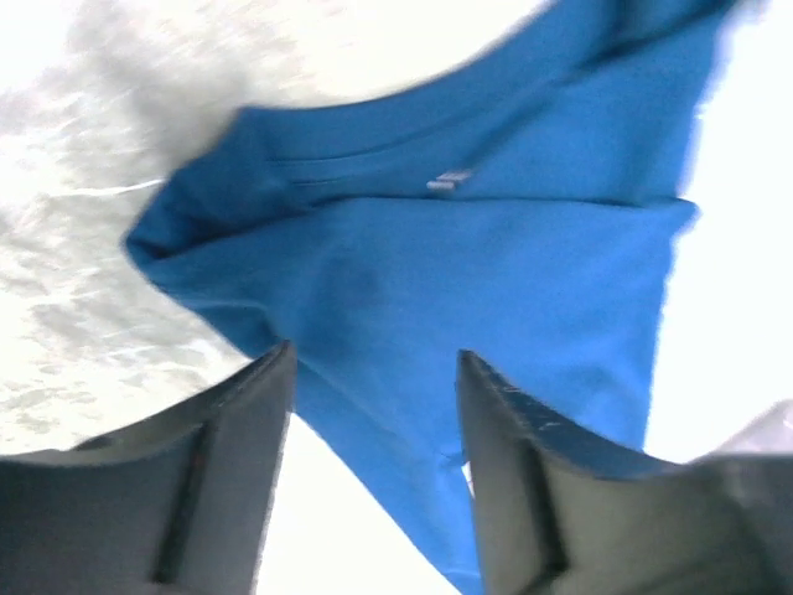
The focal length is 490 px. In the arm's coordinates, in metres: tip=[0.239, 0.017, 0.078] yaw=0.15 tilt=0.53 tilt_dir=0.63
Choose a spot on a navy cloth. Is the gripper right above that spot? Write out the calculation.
Navy cloth: pixel (491, 210)
Spot straight below the gripper: (321, 279)
Error right in the picture ≈ 0.077 m
Error up in the picture ≈ 0.011 m
Picture right, in the arm's axes = (cos(yaw), sin(yaw)) = (cos(0.15), sin(0.15)) = (0.989, 0.149)
Picture up, in the arm's axes = (-sin(yaw), cos(yaw)) = (-0.149, 0.989)
Move = error right · picture right + error up · picture up = 0.077 · (0.989, 0.149) + 0.011 · (-0.149, 0.989) = (0.075, 0.022) m
Target = tip + move = (0.239, 0.017) + (0.075, 0.022) = (0.314, 0.039) m
Distance to move = √(0.075² + 0.022²) = 0.078 m
Lined up (within 0.02 m)? 0.078 ≥ 0.02, so no
